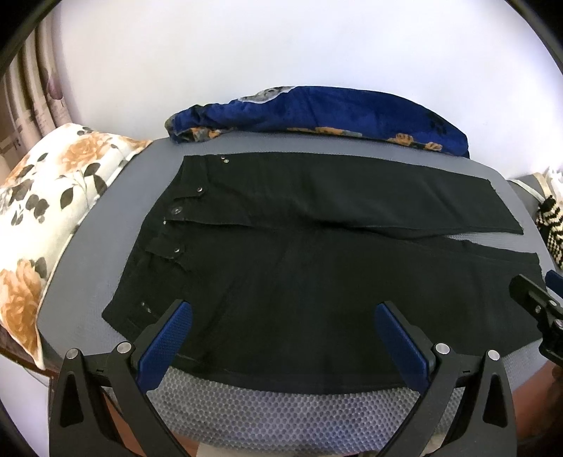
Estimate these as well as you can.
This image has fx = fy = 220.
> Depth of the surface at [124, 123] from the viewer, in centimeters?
52.4
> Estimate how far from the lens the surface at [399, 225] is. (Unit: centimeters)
27.4
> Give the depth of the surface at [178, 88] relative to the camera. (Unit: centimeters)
45.7
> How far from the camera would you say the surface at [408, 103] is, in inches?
15.3
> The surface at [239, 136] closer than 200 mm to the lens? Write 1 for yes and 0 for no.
0
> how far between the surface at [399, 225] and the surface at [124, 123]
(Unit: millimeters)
844
